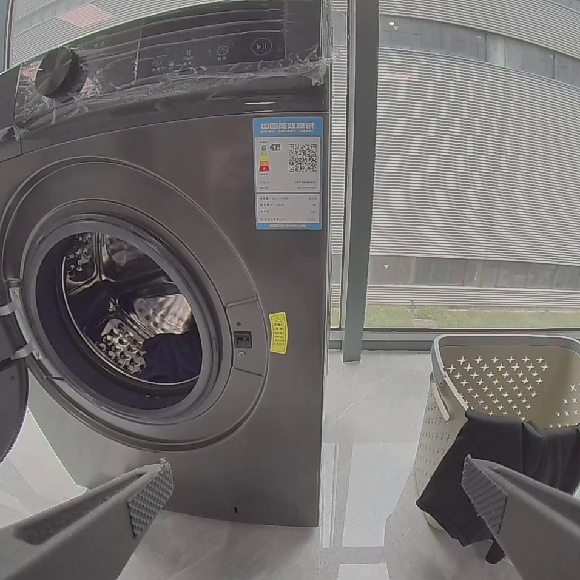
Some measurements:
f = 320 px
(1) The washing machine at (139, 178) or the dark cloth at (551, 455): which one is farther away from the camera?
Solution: The dark cloth is deeper.
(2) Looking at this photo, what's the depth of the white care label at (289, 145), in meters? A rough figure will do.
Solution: I'd say 0.28 meters.
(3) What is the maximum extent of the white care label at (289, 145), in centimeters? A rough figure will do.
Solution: That's around 11 centimeters.
